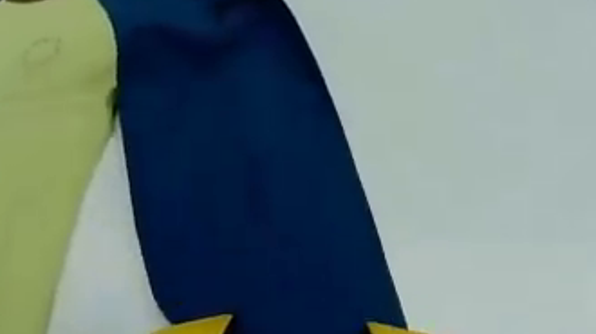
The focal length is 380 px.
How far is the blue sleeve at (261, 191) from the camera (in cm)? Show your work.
True span ≈ 10.2 cm
Edges: (136, 231), (353, 162)
Span in pixels = sqrt((353 - 136)^2 + (231 - 162)^2) = 228 px
Depth = focal length * true span / span in pixels = 380 * 10.2 / 228 = 17.0 cm
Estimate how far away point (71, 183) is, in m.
0.163
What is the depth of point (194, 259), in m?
0.144
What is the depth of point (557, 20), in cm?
29.6
